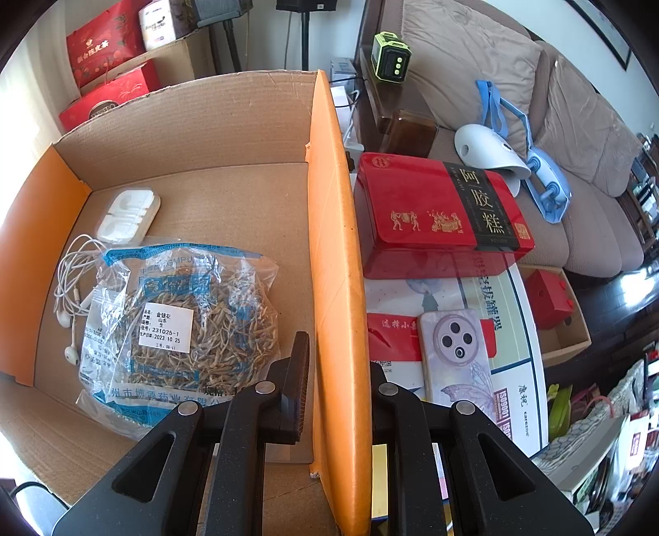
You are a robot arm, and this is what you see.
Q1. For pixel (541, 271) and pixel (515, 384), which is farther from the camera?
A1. Pixel (541, 271).

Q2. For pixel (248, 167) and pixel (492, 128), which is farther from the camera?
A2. Pixel (492, 128).

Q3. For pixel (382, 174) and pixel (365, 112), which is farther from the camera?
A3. Pixel (365, 112).

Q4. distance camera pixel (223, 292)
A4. 13.1 centimeters.

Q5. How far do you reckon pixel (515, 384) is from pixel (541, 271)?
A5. 43.3 centimeters.

